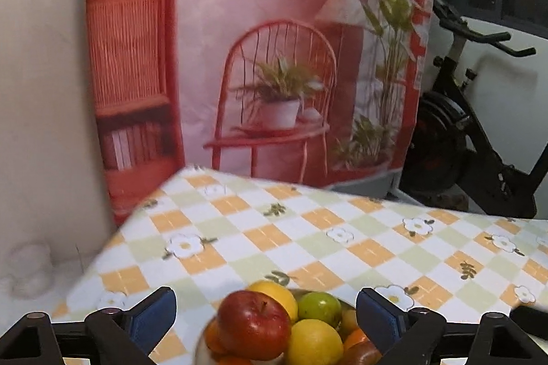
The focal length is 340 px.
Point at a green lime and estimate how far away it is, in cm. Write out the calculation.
Pixel: (319, 309)
Endpoints: (298, 301), (342, 314)
Size in the image = √((342 - 298)² + (314 - 301)²) = 46 px
Actual size ≈ 4.9 cm
Distance from the camera = focal length · actual size / size in the image = 340 · 4.9 / 46 = 36.2 cm
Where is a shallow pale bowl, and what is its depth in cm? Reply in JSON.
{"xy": [200, 353], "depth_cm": 31.1}
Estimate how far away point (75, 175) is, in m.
1.025
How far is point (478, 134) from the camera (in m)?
1.214
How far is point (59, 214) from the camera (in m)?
1.052
